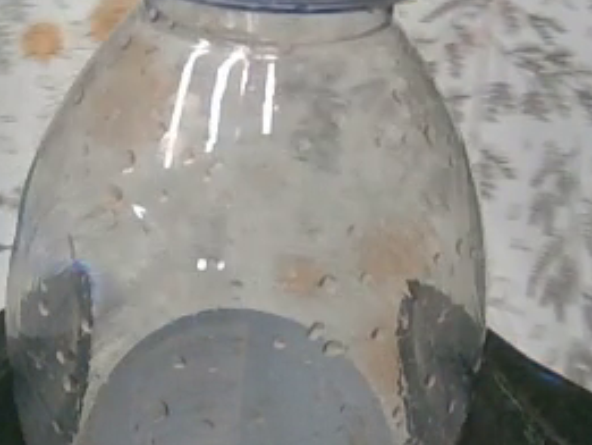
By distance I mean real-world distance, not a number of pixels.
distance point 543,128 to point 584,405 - 10.9 inches
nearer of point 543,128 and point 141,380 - point 141,380
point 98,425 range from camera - 3.7 inches
